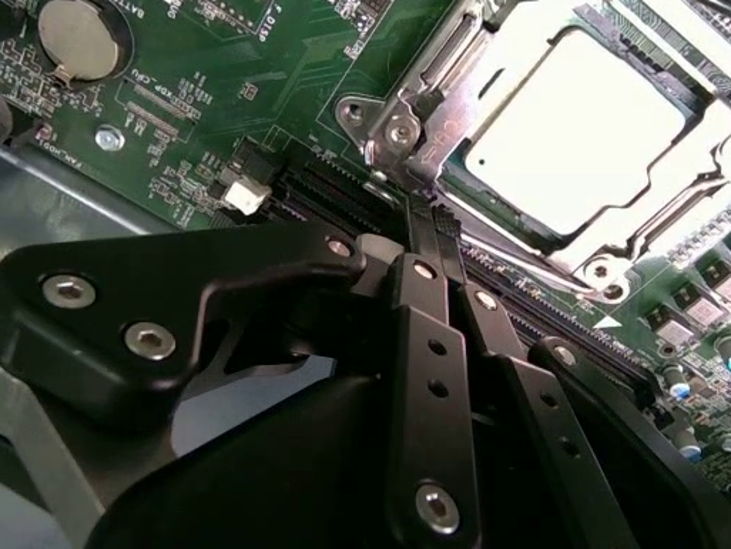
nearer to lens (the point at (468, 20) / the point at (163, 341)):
the point at (163, 341)
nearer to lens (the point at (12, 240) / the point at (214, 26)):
the point at (214, 26)
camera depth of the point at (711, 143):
13.4 centimetres
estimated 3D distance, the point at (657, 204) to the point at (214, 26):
12.3 centimetres
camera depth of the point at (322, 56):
14.0 centimetres
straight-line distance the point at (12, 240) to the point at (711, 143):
19.4 centimetres
